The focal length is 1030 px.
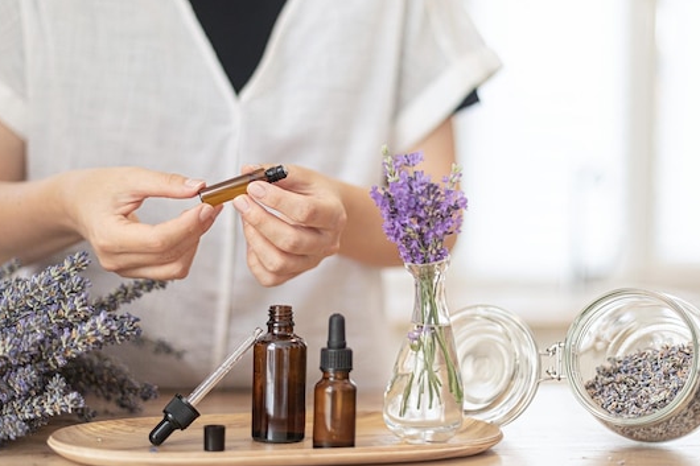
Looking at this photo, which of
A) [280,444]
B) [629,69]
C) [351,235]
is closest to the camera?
[280,444]

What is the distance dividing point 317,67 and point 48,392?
0.63 meters

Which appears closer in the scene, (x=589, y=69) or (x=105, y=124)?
(x=105, y=124)

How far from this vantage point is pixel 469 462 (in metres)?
0.90

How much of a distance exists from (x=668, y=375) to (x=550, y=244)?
2.05m

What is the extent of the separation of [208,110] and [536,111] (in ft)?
5.93

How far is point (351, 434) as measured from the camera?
911 mm

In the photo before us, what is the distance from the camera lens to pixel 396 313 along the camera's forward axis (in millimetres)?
2745

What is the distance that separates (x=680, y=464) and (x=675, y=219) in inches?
87.7

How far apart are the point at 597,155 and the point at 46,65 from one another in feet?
6.56

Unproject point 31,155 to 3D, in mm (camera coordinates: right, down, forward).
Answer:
(-424, -104, 1359)

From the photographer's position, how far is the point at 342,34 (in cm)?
139

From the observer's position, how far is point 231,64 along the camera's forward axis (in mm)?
1368

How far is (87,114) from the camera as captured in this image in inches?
53.2

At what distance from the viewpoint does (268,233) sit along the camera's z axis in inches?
40.8

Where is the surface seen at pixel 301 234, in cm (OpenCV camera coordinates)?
(-5, 0, 104)

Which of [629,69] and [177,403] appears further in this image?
[629,69]

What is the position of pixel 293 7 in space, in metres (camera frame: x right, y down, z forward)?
(-0.08, -0.30, 1.39)

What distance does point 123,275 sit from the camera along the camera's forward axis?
111cm

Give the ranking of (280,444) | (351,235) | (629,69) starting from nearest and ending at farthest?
1. (280,444)
2. (351,235)
3. (629,69)

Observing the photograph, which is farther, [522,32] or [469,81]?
[522,32]

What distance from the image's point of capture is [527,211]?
2977 millimetres

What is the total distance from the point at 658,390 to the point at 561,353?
0.10 metres
